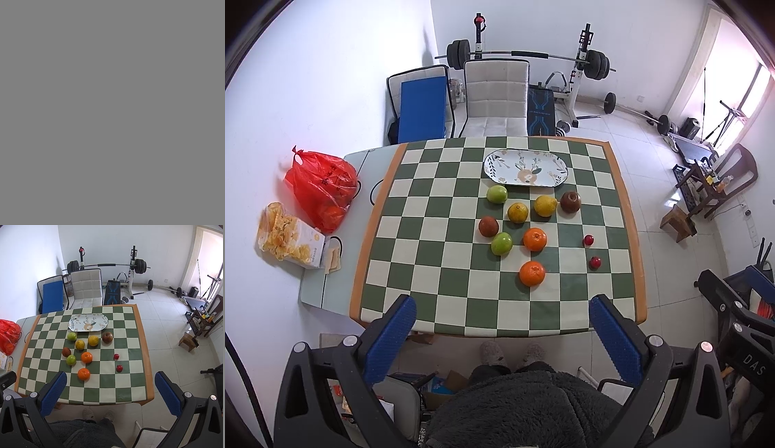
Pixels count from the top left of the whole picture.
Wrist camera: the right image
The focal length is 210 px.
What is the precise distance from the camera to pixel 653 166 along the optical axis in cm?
170.8

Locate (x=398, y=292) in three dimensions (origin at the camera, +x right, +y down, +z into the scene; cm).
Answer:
(-28.7, 16.5, 52.2)

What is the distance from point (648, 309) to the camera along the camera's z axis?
1.125 m

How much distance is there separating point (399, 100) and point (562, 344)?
5.981 feet

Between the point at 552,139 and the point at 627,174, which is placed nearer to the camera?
the point at 552,139

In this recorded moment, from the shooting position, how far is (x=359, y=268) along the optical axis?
0.547 metres

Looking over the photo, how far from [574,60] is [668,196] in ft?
5.170

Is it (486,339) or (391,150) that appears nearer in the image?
(391,150)

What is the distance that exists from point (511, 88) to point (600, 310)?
1379mm

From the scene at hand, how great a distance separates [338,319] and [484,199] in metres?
0.742

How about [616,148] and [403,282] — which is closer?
[403,282]

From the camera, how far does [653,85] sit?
1652 mm

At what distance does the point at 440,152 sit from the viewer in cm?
73.8

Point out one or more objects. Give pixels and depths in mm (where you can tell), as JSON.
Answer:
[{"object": "green-and-white checkered table", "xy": [418, 248], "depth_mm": 579}, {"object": "snack box", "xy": [289, 236]}, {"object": "flowered oval plate", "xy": [526, 168], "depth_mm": 690}, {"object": "barbell rack", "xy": [582, 65], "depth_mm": 1449}, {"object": "red plastic bag", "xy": [321, 188]}]

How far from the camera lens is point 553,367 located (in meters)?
0.979

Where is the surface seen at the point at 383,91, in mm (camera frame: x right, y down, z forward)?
(-749, -894, 956)

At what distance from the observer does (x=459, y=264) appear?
1.842 ft

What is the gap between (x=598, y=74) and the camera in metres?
1.397
